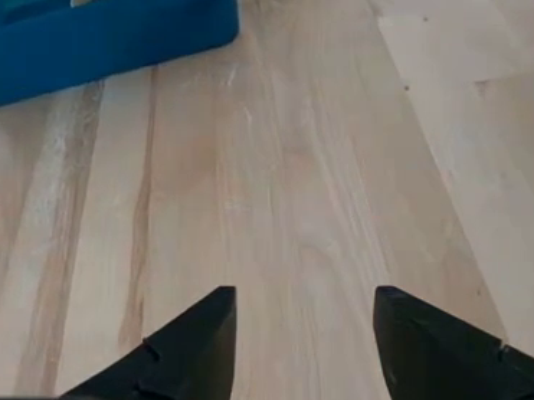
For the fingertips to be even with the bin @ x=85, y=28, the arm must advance 28.7 centimeters.
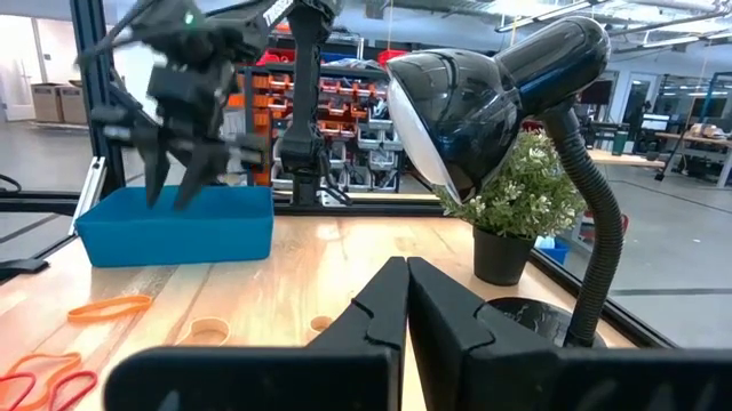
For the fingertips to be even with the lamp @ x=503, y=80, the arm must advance 18.9 centimeters.
